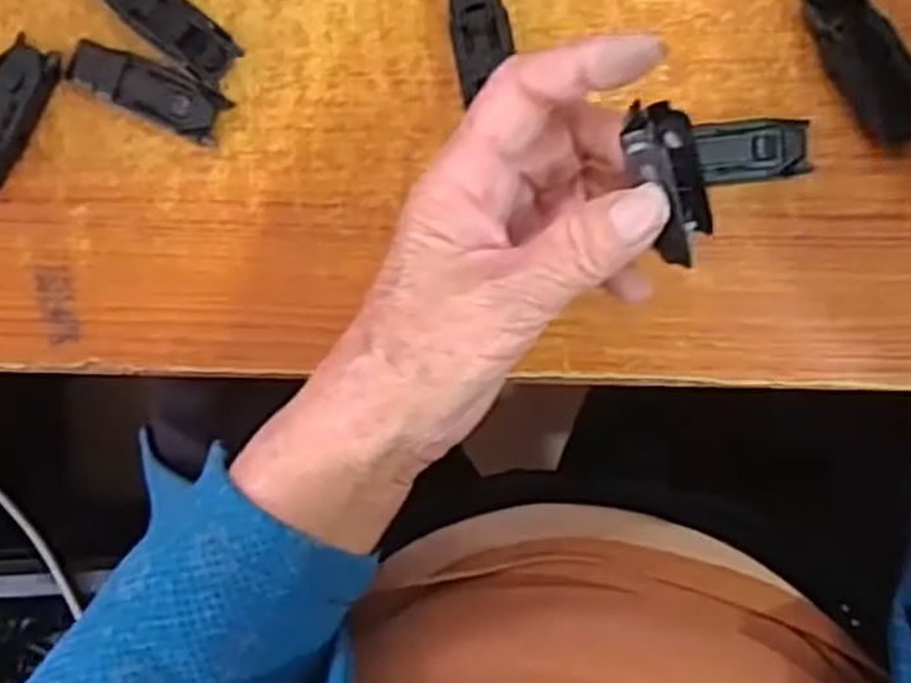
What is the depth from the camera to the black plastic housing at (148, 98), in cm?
35.9
